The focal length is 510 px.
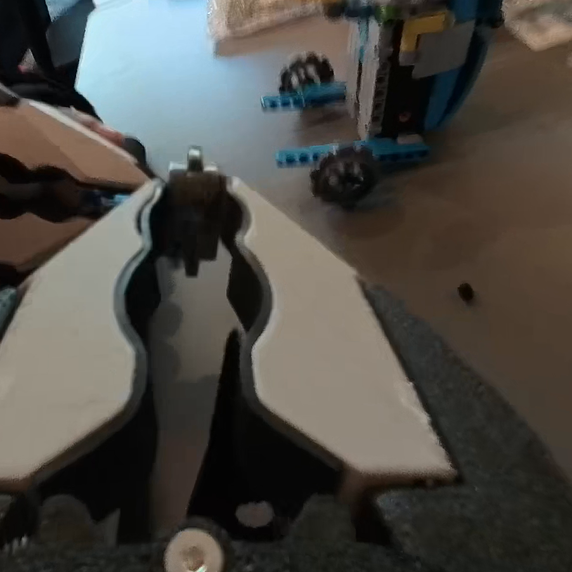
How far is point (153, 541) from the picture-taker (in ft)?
0.698

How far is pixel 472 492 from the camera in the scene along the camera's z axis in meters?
0.069

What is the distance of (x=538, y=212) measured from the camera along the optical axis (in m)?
0.278

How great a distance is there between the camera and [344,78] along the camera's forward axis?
1.276 feet

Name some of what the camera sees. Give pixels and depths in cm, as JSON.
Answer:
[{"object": "dark toothed wheel", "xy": [193, 212], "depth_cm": 14.0}]

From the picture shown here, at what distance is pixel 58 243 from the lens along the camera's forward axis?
170 millimetres

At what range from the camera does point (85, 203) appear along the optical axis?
0.576 feet

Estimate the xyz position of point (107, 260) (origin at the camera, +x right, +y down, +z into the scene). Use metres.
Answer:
(-0.035, -0.005, 0.095)

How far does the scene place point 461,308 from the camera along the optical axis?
25.3 cm

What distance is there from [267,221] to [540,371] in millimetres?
164

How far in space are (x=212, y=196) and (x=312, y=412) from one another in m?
0.082

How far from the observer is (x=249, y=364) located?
8.0 cm

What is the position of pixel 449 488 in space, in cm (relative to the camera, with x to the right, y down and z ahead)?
(1.9, 2.4, 6.9)
